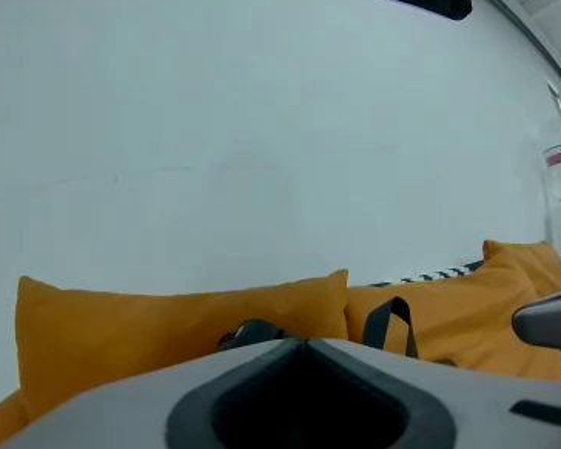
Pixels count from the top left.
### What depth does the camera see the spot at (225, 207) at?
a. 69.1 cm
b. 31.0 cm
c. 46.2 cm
c. 46.2 cm

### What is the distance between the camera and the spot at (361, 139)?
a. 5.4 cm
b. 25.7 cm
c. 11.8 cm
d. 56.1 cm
d. 56.1 cm

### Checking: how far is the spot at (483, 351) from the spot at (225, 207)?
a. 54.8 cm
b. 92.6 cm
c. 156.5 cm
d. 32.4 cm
a. 54.8 cm

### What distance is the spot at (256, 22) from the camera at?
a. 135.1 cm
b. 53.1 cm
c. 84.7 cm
b. 53.1 cm

